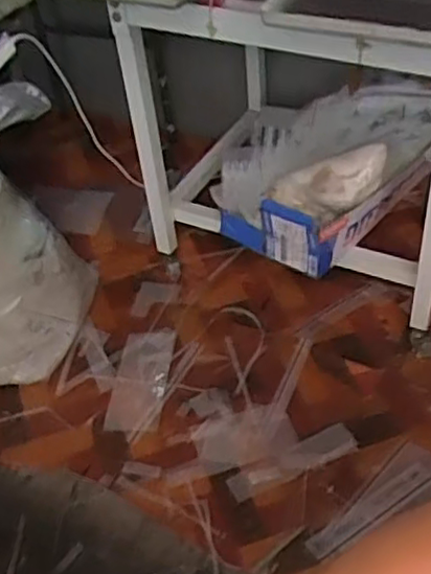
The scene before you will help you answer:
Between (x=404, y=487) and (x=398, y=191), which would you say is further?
(x=398, y=191)

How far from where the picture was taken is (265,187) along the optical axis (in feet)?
5.525

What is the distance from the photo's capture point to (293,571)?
127.5 cm

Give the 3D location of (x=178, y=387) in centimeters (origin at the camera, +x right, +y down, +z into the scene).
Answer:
(-8.6, 23.4, 158.7)

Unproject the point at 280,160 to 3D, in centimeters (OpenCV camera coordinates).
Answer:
(16.2, -30.8, 174.5)

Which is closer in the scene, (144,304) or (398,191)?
(398,191)

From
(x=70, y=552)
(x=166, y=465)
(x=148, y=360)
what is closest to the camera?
(x=70, y=552)

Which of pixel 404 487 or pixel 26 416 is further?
pixel 26 416

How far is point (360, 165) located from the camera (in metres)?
1.486

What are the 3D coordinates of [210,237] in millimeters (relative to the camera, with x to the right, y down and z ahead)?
(-12, -129, 1901)

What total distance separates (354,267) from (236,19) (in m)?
0.601

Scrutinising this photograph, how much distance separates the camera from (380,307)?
1.785 metres

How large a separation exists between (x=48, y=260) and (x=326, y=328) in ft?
2.307

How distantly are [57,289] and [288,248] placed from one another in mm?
581

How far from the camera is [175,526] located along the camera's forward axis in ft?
4.502

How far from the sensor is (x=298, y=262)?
157.0 cm

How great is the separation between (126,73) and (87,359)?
0.671 m

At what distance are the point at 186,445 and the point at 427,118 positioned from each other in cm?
103.1

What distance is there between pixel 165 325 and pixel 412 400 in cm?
65.0

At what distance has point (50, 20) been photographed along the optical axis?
2198mm

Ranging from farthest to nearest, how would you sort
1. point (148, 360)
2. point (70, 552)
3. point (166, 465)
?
point (148, 360)
point (166, 465)
point (70, 552)

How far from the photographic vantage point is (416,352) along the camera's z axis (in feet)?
5.290

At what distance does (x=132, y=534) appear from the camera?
1368 millimetres
